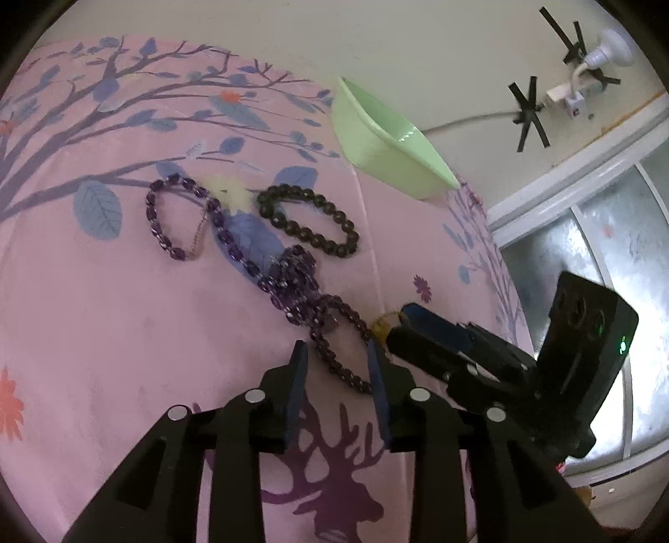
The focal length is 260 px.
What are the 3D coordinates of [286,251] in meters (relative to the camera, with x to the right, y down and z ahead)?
(-0.027, -0.018, 0.141)

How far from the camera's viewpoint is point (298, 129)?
8.65 inches

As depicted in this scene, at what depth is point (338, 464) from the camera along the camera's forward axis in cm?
11.1

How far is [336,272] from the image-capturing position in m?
0.17

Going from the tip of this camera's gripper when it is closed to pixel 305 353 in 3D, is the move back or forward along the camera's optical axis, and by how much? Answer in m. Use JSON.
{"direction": "back", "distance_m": 0.019}

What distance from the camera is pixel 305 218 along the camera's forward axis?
0.17 meters

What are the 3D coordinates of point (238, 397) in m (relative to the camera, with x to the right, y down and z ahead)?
(-0.032, 0.037, 0.075)

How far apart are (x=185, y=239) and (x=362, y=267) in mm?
119

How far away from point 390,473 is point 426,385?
0.240 feet

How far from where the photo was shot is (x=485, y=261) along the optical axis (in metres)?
0.40

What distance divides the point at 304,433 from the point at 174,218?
0.13 metres

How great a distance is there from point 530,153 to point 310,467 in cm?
69.8

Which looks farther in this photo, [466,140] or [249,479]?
[466,140]

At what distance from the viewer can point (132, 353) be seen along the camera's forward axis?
0.08 metres

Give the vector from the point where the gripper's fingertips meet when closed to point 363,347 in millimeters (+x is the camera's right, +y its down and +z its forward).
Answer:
(17, 4, 23)

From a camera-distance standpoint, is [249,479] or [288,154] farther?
[288,154]

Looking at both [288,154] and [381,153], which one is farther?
[381,153]

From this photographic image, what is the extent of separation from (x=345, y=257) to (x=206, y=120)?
15.6 centimetres

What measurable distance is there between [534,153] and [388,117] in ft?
1.33

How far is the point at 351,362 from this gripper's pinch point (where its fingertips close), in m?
0.02

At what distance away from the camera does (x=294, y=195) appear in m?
0.17

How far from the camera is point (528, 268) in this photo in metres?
0.55

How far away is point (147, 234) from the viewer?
10.0cm

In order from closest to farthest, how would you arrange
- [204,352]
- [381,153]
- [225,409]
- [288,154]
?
[225,409] < [204,352] < [288,154] < [381,153]

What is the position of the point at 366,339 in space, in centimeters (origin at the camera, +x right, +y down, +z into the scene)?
(1.9, 3.4, 15.6)

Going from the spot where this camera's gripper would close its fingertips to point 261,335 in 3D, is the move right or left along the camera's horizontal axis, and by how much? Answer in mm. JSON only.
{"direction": "left", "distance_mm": 35}

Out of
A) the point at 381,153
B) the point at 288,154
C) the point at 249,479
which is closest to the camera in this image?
the point at 249,479
